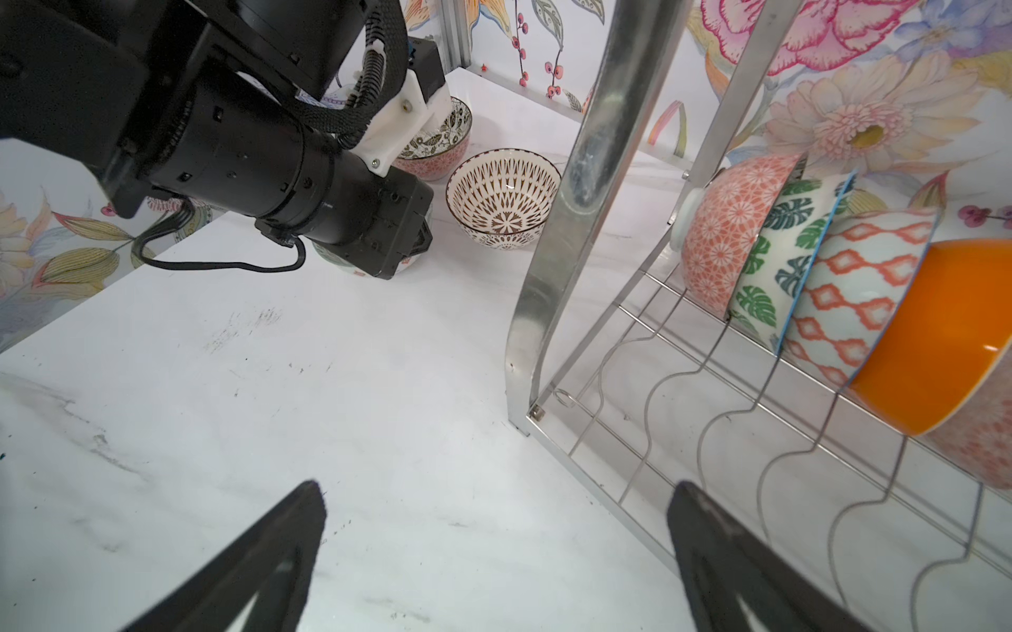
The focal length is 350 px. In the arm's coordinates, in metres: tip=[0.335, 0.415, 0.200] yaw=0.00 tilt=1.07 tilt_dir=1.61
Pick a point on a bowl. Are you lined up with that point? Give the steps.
Bowl: pixel (504, 185)
Going straight down, the gripper lands at: (507, 536)
Offset right in the picture ≈ 0.008 m
Offset up in the picture ≈ 0.307 m
Picture right, in the arm's axes = (cos(yaw), sin(yaw)) = (cos(0.00), sin(0.00)) = (1.000, 0.000)
Picture up, in the arm's axes = (-sin(yaw), cos(yaw)) = (0.000, 1.000)
Move = offset right * picture right + offset up * picture up = 0.008 * (1.000, 0.000) + 0.307 * (0.000, 1.000) = (0.008, 0.307) m
Target = tip + move = (0.335, 0.415) + (0.008, 0.307) = (0.343, 0.722) m
Length of the move = sqrt(0.008^2 + 0.307^2) = 0.307 m
Lined up (within 0.02 m)? 0.307 >= 0.02, so no
